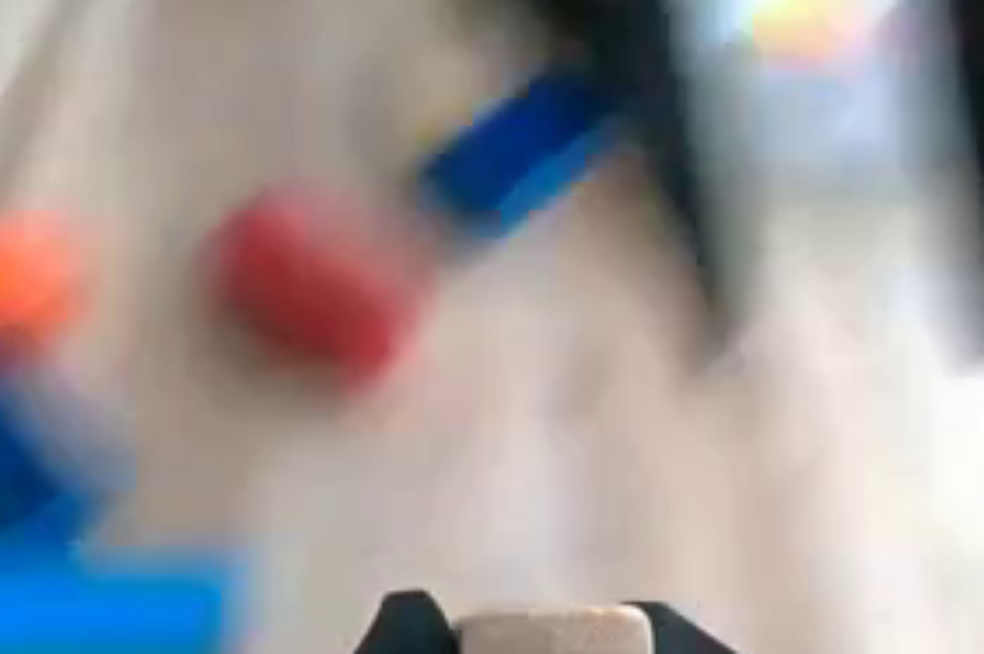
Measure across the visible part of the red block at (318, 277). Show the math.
Actual span ≈ 6.5 cm
Edge pixels: (223, 228), (412, 326)
Apparent span = √((412 − 223)² + (326 − 228)²) = 213 px
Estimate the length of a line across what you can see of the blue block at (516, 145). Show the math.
Actual span ≈ 3.7 cm
Edge pixels: (491, 114), (555, 193)
Apparent span = √((555 − 491)² + (193 − 114)²) = 102 px
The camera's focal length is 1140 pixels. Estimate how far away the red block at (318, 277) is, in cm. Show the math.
Depth = focal length × actual span ÷ apparent span = 1140 × 6.5 ÷ 213 = 34.8 cm
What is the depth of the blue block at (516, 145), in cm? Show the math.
Depth = focal length × actual span ÷ apparent span = 1140 × 3.7 ÷ 102 = 41.4 cm
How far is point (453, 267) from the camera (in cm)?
39.2
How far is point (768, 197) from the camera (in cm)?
44.8
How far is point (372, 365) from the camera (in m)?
0.339
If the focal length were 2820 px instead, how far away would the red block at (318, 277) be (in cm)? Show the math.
Depth = focal length × actual span ÷ apparent span = 2820 × 6.5 ÷ 213 = 86.1 cm
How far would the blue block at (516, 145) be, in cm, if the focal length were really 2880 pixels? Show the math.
Depth = focal length × actual span ÷ apparent span = 2880 × 3.7 ÷ 102 = 104.5 cm
